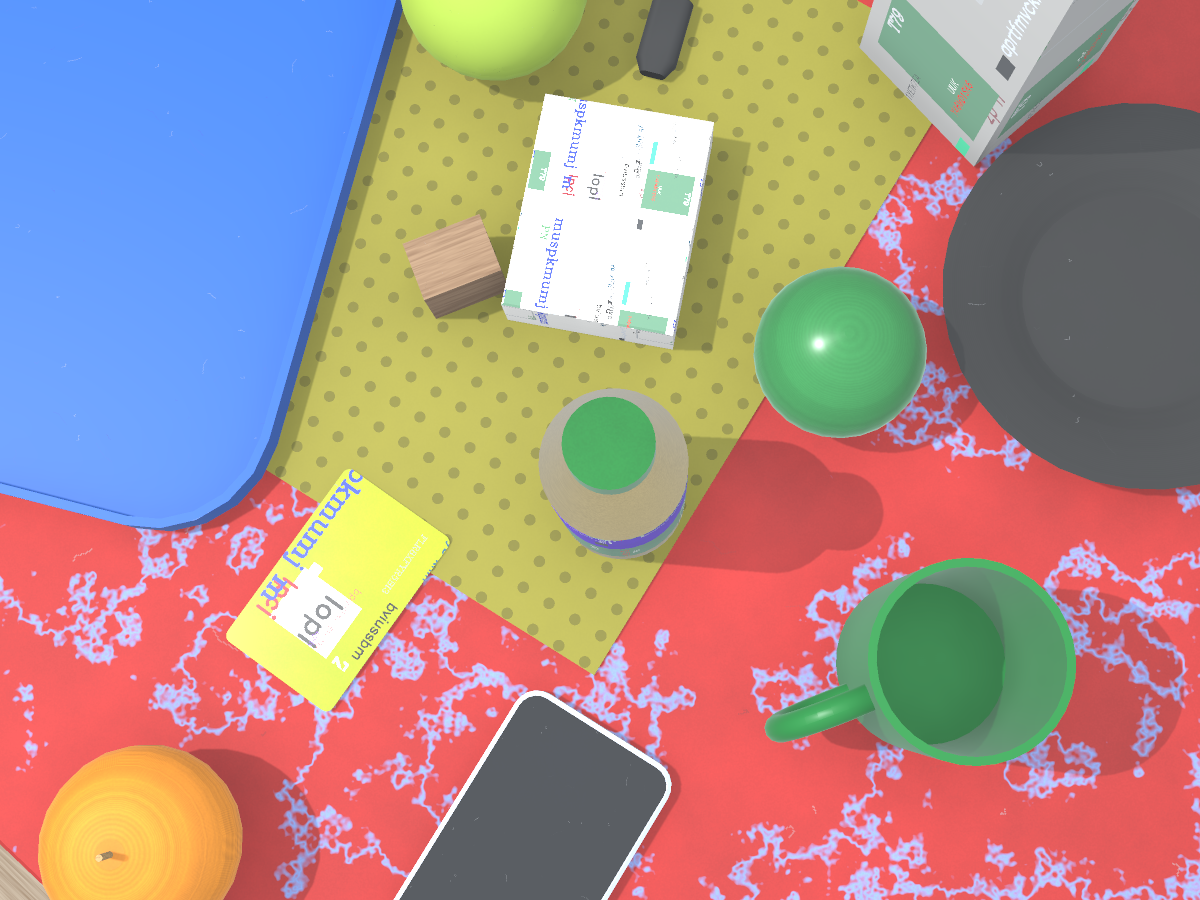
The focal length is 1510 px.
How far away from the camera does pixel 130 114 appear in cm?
64.8

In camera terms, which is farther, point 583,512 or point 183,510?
point 183,510

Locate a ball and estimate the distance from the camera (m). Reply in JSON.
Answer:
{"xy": [840, 352], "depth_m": 0.555}

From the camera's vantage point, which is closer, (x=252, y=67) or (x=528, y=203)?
(x=528, y=203)

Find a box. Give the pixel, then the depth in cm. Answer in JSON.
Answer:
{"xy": [608, 221], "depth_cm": 60.7}

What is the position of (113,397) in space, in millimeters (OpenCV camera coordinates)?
(-204, -22, 630)

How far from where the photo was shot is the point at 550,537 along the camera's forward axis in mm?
616

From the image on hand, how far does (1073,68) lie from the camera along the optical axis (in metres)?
0.60

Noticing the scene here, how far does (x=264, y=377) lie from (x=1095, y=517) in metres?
0.35

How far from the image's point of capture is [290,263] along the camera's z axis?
2.084 ft

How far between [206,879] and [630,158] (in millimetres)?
322

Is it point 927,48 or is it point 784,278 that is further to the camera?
point 784,278

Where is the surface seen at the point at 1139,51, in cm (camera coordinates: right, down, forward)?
(22.8, -16.9, 63.7)

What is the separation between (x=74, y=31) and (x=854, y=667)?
16.85 inches

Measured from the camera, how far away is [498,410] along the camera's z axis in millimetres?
625

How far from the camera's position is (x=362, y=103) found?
63.3 centimetres

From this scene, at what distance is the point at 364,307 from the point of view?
24.96 inches

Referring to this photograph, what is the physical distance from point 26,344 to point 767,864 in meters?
0.37

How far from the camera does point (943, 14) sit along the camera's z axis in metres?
0.56
